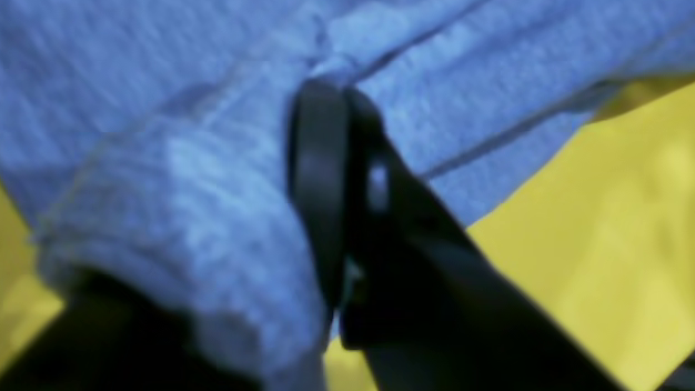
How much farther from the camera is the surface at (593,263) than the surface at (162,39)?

5 centimeters

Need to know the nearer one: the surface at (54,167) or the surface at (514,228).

the surface at (54,167)

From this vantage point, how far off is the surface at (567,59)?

21 centimeters

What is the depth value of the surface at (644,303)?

25 centimeters

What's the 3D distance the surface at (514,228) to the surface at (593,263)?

4 centimeters

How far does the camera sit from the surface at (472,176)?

21 centimeters

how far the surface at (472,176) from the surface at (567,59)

5 centimeters

